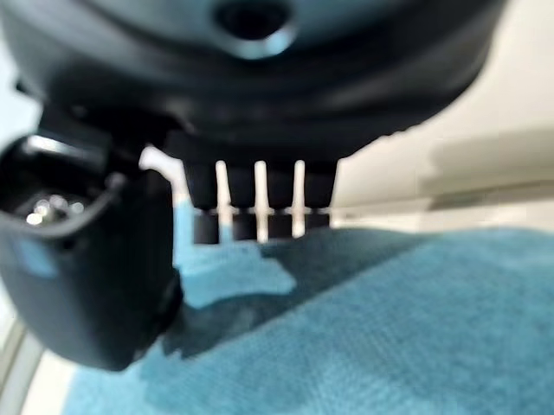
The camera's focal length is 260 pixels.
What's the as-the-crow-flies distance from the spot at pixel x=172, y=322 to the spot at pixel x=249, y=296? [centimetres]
2.9 cm
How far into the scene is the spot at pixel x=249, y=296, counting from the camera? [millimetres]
About 90 mm.
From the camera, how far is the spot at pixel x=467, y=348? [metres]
That's 0.062 m.
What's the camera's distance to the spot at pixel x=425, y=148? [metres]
Looks like 0.240 m.
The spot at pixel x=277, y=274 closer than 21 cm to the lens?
Yes.
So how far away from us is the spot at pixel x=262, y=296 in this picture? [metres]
Its depth is about 0.088 m.
